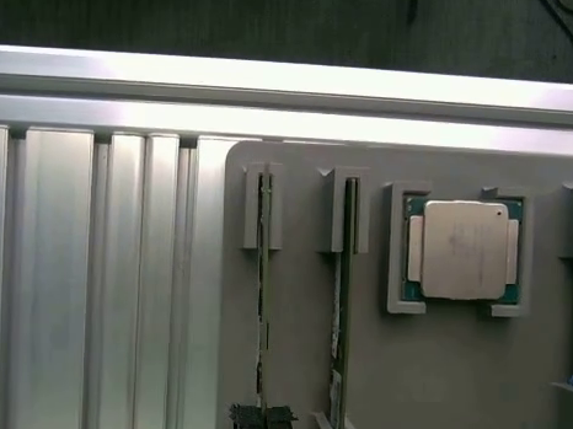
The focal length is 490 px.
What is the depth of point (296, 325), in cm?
22.2
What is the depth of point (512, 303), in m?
0.216
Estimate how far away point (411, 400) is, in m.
0.226
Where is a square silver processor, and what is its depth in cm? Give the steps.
Pixel: (460, 242)
Opposite edges: (409, 248), (513, 252)
Apparent size = sqrt((513 - 409)**2 + (252 - 248)**2) = 104 px
True size ~ 4.7 cm
Distance = focal length * true size / apparent size = 490 * 4.7 / 104 = 22.1 cm
